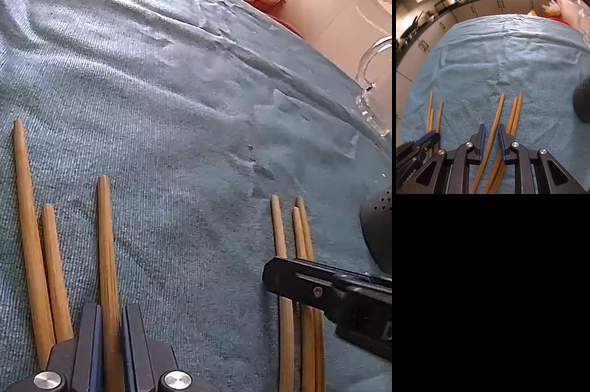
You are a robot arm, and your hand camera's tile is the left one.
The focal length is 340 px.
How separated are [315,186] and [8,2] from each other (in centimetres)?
27.0

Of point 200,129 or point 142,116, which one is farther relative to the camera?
point 200,129

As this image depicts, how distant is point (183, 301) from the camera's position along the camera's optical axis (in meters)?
0.15

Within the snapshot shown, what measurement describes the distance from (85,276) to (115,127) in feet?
0.28

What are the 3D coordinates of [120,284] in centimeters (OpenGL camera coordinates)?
(-3.0, -3.6, -13.2)

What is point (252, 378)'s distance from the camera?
14.6cm

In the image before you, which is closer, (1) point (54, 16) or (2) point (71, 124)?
(2) point (71, 124)

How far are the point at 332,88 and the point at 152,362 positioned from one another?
0.47 metres

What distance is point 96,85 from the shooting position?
0.607 feet

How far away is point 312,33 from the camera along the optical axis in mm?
957

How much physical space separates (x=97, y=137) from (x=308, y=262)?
127mm

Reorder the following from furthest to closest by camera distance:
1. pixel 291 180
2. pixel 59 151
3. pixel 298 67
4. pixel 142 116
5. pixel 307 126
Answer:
pixel 298 67 > pixel 307 126 > pixel 291 180 > pixel 142 116 > pixel 59 151

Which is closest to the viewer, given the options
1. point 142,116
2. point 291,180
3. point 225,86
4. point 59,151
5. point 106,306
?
point 106,306

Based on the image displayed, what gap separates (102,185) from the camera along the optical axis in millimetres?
149

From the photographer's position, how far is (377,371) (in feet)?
0.68

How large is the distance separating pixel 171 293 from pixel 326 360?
11.5 cm

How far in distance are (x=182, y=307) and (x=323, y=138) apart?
0.25 m

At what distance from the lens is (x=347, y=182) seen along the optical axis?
0.31 m

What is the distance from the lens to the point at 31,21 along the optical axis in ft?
0.62

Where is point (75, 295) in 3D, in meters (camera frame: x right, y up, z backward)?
(-0.045, -0.038, -0.118)

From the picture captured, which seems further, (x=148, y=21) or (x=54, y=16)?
(x=148, y=21)

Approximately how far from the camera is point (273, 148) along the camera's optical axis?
25.3 centimetres

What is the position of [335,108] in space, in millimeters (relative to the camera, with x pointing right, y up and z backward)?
(180, 110, -393)
